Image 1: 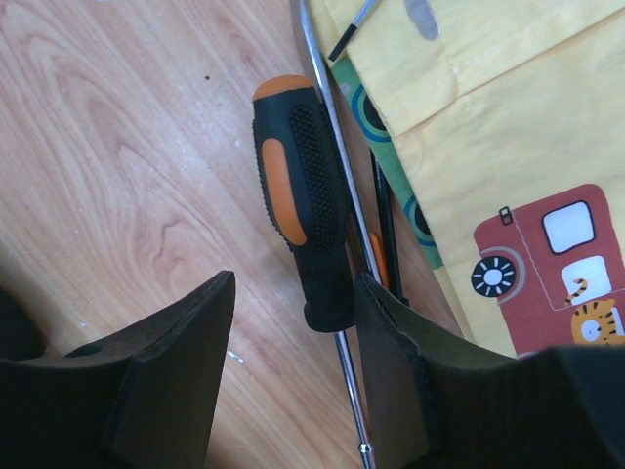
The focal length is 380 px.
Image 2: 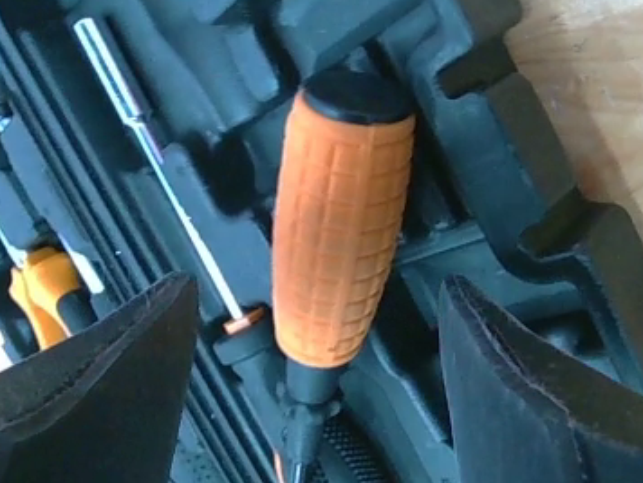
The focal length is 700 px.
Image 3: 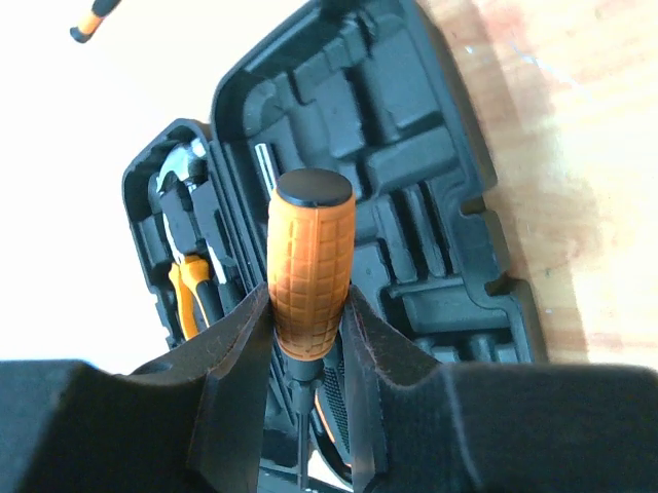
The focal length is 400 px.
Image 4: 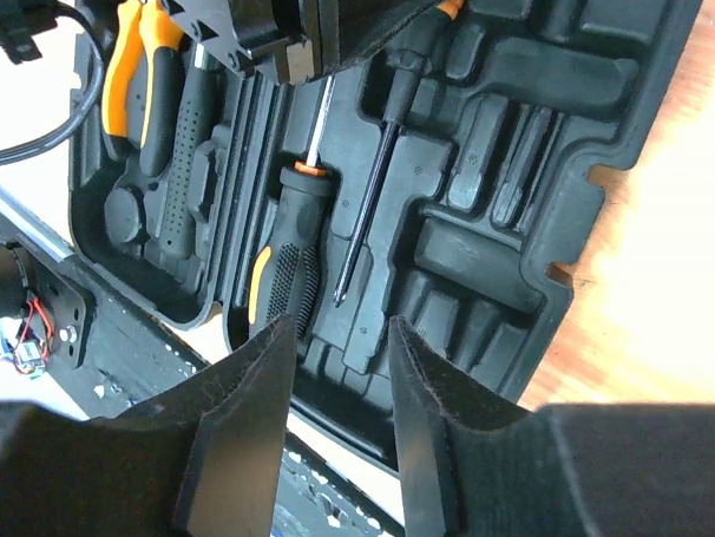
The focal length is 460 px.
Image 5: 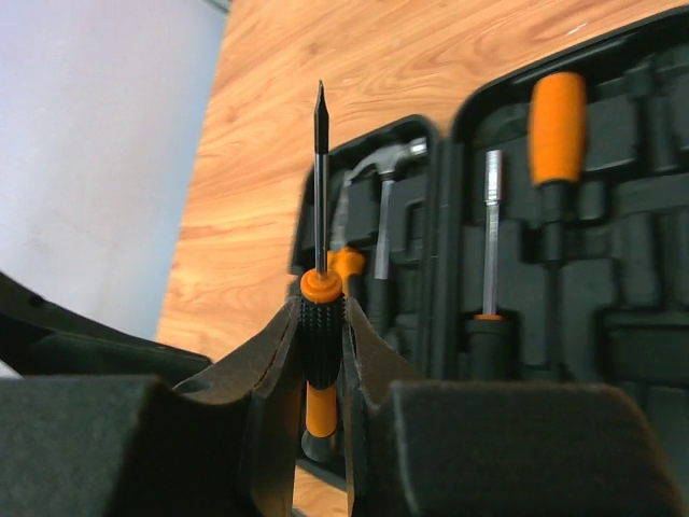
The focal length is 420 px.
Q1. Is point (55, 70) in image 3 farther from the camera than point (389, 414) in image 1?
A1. yes

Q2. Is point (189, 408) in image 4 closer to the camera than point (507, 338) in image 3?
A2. yes

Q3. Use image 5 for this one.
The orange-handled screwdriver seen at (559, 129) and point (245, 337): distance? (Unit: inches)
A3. 14.0

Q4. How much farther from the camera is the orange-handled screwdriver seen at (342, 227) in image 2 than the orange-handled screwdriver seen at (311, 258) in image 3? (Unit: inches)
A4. 1.1

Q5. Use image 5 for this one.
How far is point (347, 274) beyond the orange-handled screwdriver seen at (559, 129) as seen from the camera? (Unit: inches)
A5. 4.0

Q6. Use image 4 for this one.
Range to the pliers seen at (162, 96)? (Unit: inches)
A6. 9.8

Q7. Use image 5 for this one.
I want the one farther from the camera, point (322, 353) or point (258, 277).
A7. point (258, 277)

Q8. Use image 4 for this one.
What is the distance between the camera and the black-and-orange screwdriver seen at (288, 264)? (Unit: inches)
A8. 8.3

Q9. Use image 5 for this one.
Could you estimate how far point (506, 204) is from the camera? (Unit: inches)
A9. 9.6

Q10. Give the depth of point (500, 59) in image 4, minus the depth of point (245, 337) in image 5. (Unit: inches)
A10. -11.1

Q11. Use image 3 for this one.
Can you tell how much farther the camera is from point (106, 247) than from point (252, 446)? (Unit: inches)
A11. 14.9

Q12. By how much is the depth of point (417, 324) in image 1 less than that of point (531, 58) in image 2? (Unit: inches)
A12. 2.1

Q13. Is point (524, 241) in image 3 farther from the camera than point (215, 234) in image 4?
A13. no

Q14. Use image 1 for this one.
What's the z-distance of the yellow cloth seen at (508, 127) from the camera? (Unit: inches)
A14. 5.4

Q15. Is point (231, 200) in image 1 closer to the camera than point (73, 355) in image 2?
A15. no

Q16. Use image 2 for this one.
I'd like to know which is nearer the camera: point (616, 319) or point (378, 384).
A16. point (616, 319)

